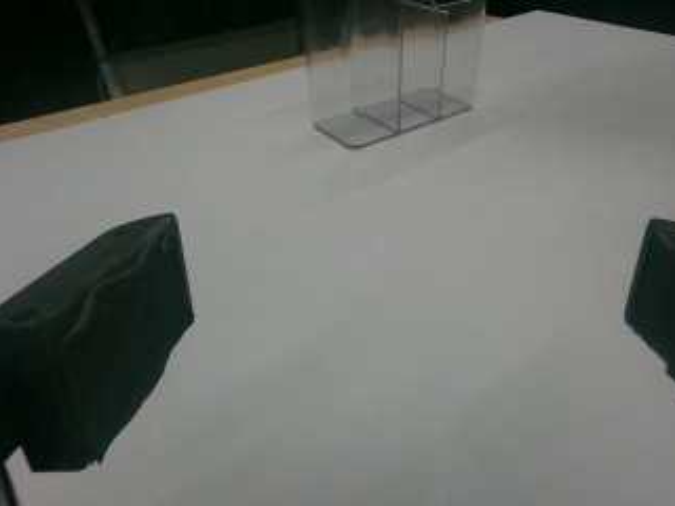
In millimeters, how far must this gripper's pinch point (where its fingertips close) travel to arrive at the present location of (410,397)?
89

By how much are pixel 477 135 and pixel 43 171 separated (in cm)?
31.4

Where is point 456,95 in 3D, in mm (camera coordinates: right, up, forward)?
(97, 128, 364)

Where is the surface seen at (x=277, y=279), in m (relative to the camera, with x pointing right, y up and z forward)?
(-0.029, -0.013, 0.229)

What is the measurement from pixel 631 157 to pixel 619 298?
158 mm

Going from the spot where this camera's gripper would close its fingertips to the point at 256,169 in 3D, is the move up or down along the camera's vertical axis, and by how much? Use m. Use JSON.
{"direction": "up", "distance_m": 0.053}

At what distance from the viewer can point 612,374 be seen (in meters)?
0.172

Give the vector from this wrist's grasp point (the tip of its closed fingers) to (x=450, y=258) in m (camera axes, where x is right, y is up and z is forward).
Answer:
(0.045, -0.007, 0.126)

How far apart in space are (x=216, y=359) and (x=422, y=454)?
0.299 ft

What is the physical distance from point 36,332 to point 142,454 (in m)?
0.124

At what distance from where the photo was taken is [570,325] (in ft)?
0.632

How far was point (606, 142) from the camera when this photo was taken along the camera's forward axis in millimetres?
326

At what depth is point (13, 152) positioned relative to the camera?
0.361 meters

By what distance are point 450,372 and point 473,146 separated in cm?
20.5

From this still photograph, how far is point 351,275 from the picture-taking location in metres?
0.229

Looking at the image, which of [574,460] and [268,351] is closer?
[574,460]

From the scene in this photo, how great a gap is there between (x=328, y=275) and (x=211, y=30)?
5.951ft

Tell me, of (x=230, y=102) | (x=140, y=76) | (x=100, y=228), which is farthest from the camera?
(x=140, y=76)

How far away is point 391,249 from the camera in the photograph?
0.796ft

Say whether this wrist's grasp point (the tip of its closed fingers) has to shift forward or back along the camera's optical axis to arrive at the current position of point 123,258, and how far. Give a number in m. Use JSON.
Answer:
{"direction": "back", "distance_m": 0.033}

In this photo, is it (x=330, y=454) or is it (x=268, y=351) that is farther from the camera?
(x=268, y=351)

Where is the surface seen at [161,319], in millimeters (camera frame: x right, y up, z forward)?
(-30, -11, 81)

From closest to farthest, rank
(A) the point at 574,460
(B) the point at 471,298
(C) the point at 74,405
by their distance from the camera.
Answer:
(C) the point at 74,405
(A) the point at 574,460
(B) the point at 471,298

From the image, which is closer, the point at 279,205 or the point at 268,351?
the point at 268,351

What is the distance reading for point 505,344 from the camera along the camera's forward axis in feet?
0.616

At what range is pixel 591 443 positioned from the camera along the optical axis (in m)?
0.151

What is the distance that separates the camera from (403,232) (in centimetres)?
25.3
